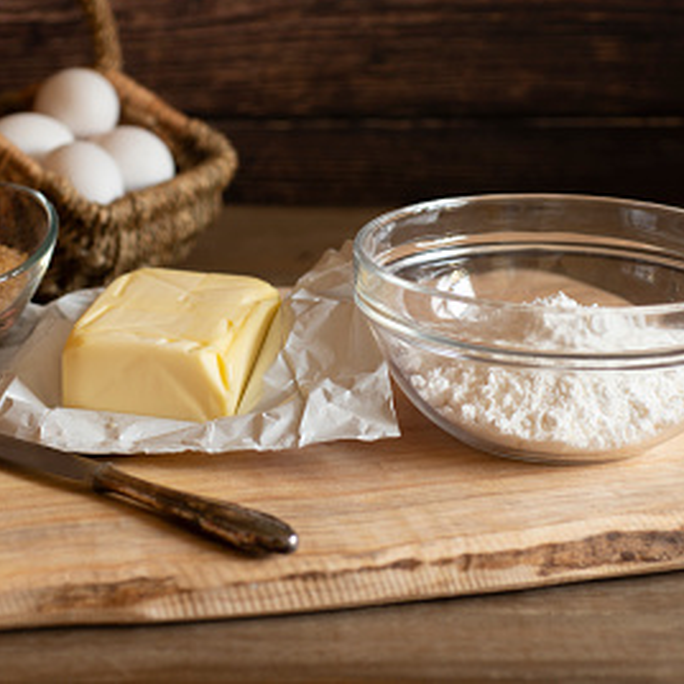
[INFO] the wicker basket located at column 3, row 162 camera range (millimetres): 1110
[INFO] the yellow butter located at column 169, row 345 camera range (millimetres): 915
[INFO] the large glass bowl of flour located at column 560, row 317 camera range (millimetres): 866
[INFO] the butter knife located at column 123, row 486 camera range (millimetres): 859
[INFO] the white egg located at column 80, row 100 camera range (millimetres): 1202
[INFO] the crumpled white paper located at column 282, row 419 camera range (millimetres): 906
